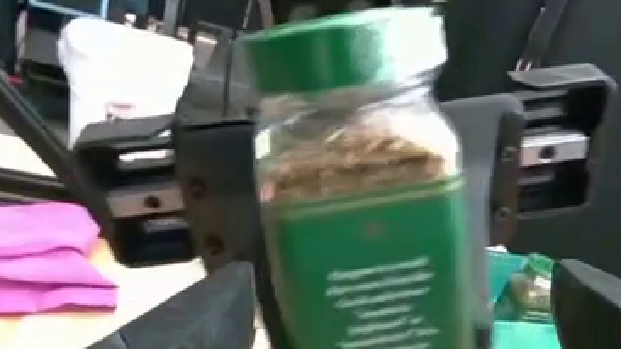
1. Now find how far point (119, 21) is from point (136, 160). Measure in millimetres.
2471 mm.
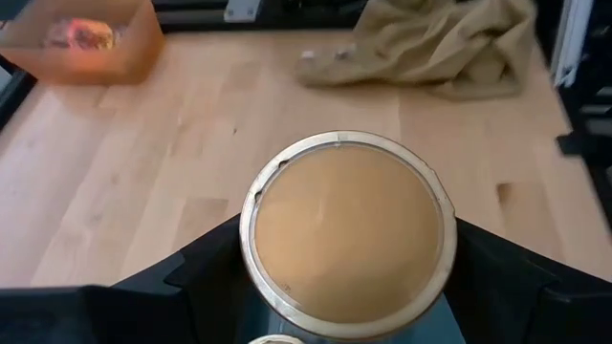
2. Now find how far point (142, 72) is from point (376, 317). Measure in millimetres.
479 mm.
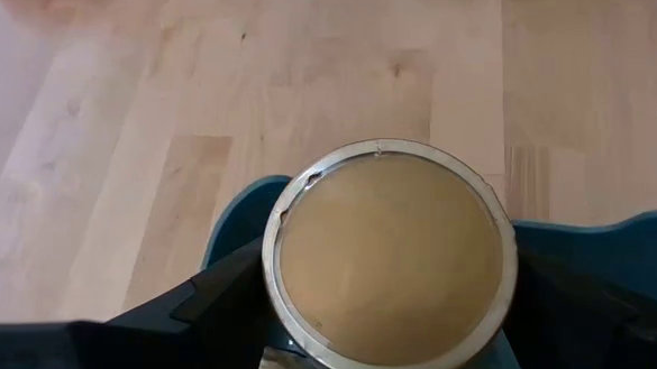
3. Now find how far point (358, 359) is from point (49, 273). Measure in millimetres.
270 mm.
